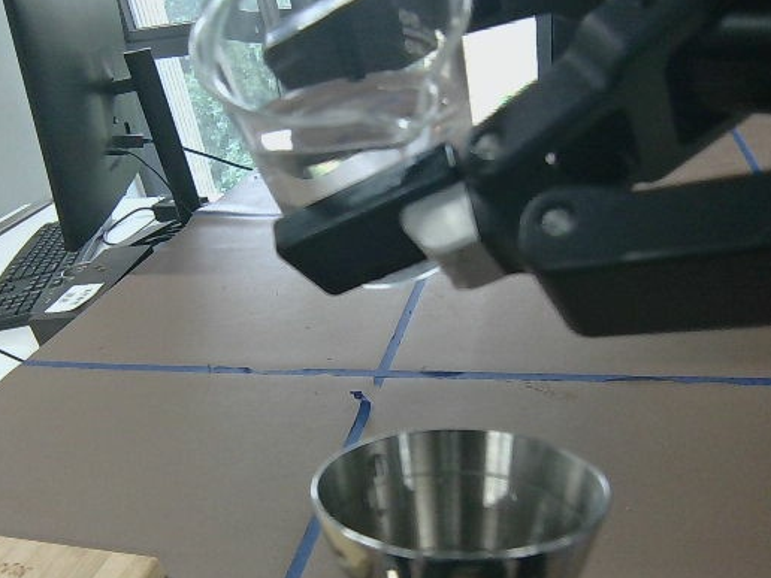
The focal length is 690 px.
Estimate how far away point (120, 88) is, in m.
1.08
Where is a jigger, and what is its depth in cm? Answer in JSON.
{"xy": [474, 568], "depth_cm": 15.8}
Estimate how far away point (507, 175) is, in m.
0.12
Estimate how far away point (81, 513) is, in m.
0.53
